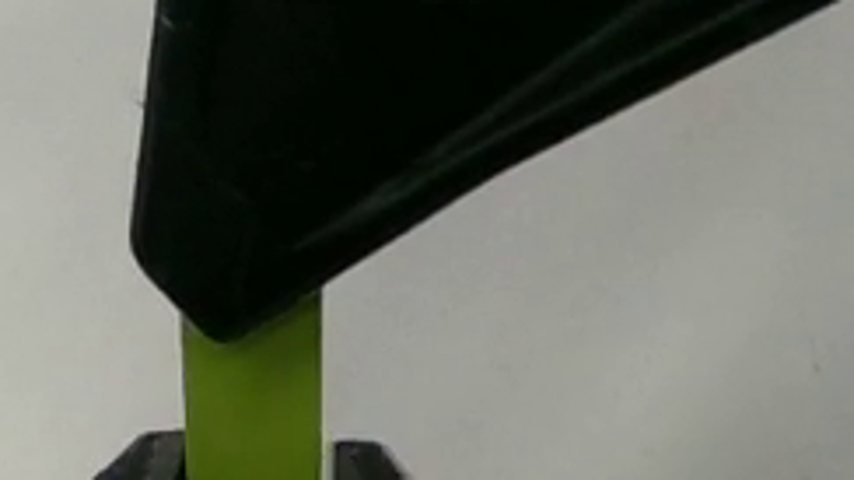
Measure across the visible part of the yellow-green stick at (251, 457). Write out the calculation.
Physical size ≈ 1.3 cm
Endpoints: (183, 457), (320, 457)
Size in pixels = 320 − 183 = 137 px
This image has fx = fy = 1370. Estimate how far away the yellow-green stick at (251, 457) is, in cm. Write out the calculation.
Depth = focal length × physical size ÷ size in pixels = 1370 × 1.3 ÷ 137 = 13.0 cm
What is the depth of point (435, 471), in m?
0.394
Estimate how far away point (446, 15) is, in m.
0.100
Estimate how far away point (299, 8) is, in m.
0.101
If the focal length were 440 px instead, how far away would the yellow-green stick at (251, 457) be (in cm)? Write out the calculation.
Depth = focal length × physical size ÷ size in pixels = 440 × 1.3 ÷ 137 = 4.2 cm
